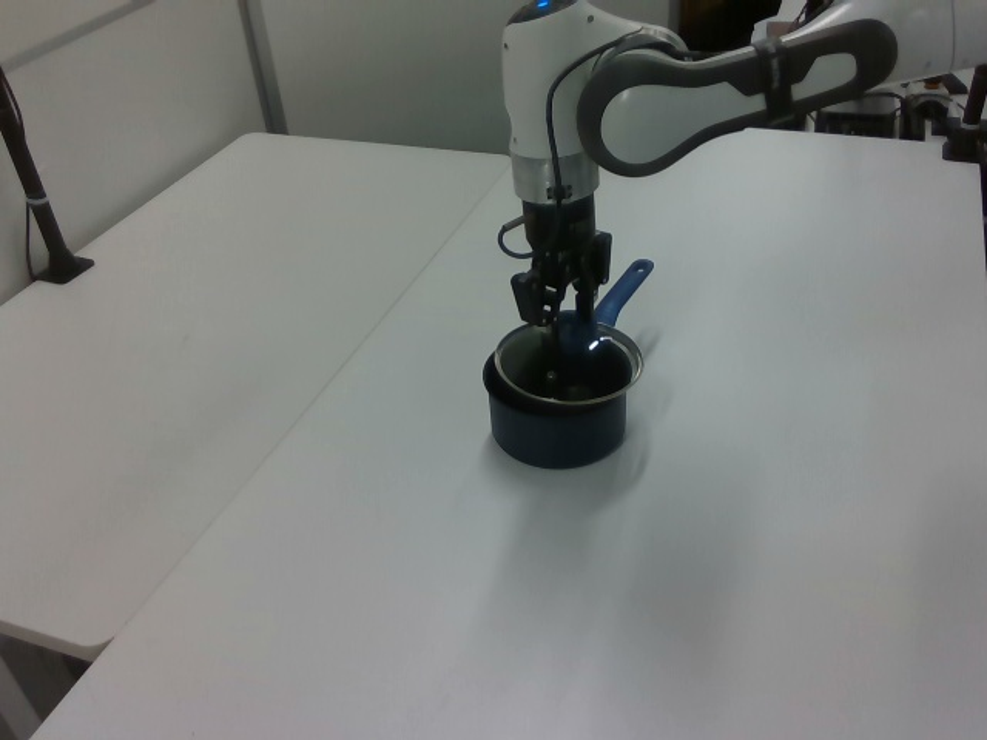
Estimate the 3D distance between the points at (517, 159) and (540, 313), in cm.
16.3
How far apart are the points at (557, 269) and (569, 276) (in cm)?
1.7
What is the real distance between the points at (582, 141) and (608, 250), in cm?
17.0
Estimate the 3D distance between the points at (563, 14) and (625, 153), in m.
0.146
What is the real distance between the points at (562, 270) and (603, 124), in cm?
22.2
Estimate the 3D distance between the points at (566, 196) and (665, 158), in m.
0.139
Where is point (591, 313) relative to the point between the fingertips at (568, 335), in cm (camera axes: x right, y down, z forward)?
2.6, -2.4, 0.0
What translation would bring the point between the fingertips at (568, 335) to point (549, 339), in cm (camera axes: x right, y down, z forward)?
-2.3, 0.6, -3.4
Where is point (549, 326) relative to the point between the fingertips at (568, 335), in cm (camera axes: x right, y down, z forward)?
-2.3, -0.8, -4.3
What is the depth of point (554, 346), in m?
1.024
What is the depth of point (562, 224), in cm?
93.7
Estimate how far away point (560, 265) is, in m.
0.979
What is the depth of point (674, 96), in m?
0.766
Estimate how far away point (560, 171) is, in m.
0.900
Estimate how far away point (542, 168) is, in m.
0.900
